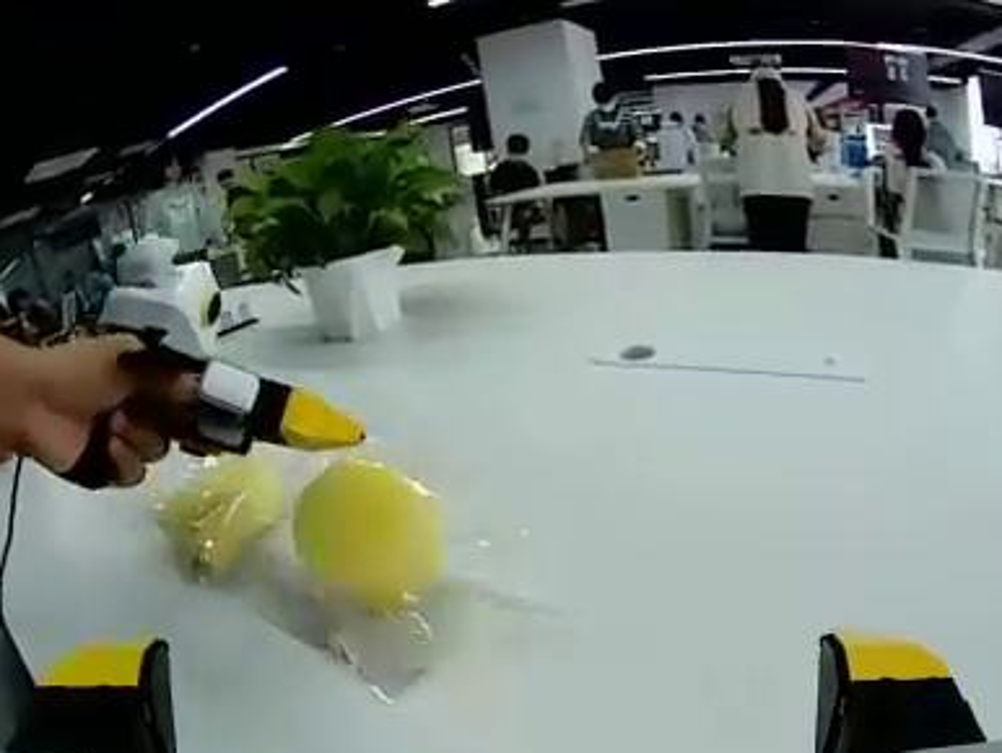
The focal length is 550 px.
1. In this gripper camera view, is the yellow ball-shaped sample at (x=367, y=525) too wide to fit between fingers that open to 20 centimetres? Write 1 for yes and 0 for no.
0
2. Does the potted plant have to move farther from or closer to the camera to get to the yellow ball-shaped sample?
closer
3. To get to the potted plant, does the yellow ball-shaped sample need to travel up or down in the frame?
up
